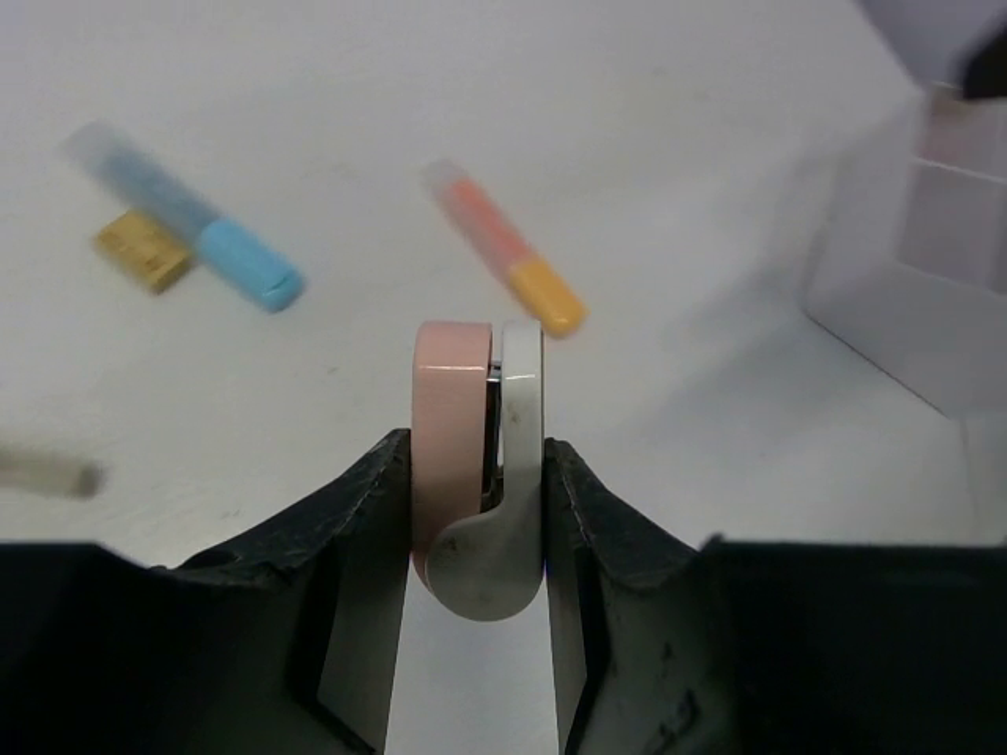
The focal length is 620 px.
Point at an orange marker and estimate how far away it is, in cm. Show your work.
Pixel: (512, 258)
Opposite edges: (429, 165), (575, 328)
Span in pixels = sqrt((575 - 429)^2 + (328 - 165)^2) = 219 px
Actual span ≈ 12.5 cm
Depth = focal length * actual span / span in pixels = 620 * 12.5 / 219 = 35.4 cm
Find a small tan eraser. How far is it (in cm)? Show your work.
Pixel: (134, 243)
Opposite edges: (127, 271), (162, 228)
Span in pixels = sqrt((162 - 127)^2 + (271 - 228)^2) = 55 px
Actual span ≈ 2.4 cm
Depth = focal length * actual span / span in pixels = 620 * 2.4 / 55 = 27.1 cm
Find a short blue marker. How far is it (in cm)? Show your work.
Pixel: (114, 161)
Opposite edges: (77, 130), (293, 299)
Span in pixels = sqrt((293 - 77)^2 + (299 - 130)^2) = 274 px
Actual span ≈ 13.0 cm
Depth = focal length * actual span / span in pixels = 620 * 13.0 / 274 = 29.4 cm
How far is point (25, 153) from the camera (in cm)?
27.5
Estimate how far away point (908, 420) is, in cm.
41.2
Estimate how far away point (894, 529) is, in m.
0.375
